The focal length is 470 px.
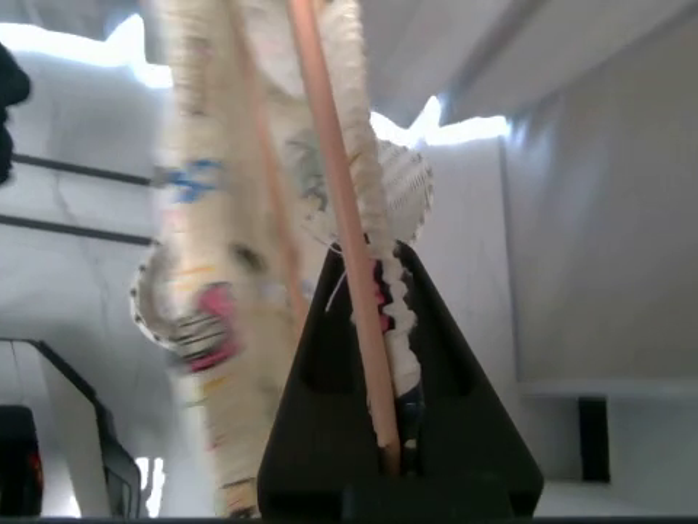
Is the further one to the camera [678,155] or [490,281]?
[490,281]

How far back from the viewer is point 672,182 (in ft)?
3.445

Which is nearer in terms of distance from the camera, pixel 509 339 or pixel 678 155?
pixel 678 155

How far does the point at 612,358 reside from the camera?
1.130 m

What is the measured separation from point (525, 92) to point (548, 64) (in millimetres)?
127

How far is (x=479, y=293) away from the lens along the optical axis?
1372mm

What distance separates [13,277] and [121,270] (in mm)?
214

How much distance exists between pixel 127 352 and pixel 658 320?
1160 mm

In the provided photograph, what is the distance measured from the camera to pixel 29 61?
1039mm

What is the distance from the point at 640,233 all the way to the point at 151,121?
3.869 ft

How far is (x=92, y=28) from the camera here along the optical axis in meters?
1.058

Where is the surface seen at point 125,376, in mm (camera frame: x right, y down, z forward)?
(-479, 246, 991)

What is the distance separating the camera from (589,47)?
109.6cm

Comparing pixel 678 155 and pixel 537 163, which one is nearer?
pixel 678 155

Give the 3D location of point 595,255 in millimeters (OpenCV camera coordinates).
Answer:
(615, -16, 1191)

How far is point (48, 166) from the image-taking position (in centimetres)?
103.0

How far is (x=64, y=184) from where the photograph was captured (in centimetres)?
103.6

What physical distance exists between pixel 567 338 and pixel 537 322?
102 mm

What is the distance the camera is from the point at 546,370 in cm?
129.0

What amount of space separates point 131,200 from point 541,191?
3.579 feet

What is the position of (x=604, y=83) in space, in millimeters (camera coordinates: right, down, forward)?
(647, -451, 1207)
